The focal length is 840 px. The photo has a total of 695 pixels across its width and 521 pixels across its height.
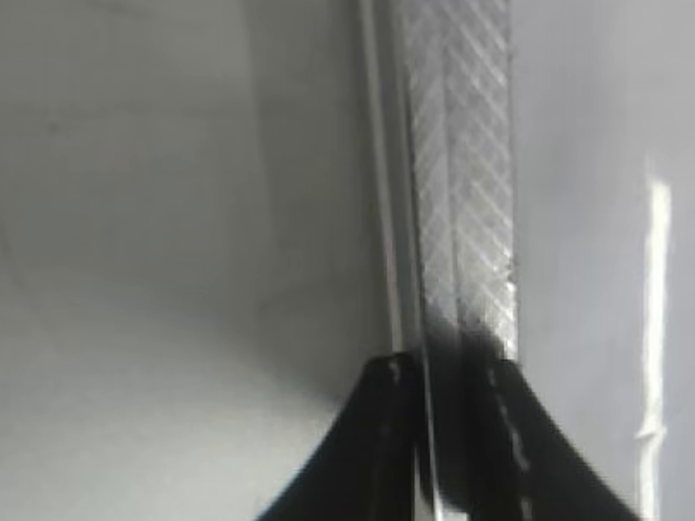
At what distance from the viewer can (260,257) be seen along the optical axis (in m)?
0.111

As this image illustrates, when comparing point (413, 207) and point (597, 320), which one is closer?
point (413, 207)

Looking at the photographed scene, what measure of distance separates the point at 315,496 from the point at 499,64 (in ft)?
0.175

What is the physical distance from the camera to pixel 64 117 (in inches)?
3.85

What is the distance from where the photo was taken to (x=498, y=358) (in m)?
0.114

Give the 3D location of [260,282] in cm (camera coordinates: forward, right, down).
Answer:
(11.2, -1.1, 0.3)

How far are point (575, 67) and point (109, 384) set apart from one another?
7.4cm

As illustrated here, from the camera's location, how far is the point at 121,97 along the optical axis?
0.098 meters

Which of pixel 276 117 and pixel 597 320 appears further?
pixel 597 320

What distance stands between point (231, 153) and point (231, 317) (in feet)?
0.073

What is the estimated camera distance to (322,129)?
0.106 metres

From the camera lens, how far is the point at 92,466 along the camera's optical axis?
0.384 feet

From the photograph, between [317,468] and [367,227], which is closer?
[317,468]

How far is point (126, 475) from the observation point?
11.9 cm

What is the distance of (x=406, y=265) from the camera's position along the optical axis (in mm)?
110

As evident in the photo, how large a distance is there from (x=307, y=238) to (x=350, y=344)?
0.059 feet

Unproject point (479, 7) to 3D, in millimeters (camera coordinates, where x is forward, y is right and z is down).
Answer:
(97, 15, -30)

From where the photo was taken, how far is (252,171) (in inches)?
4.17

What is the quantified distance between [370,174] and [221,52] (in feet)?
0.081

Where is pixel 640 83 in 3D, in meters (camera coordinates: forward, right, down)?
(0.114, 0.041, -0.025)

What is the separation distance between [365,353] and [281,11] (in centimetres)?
4.9
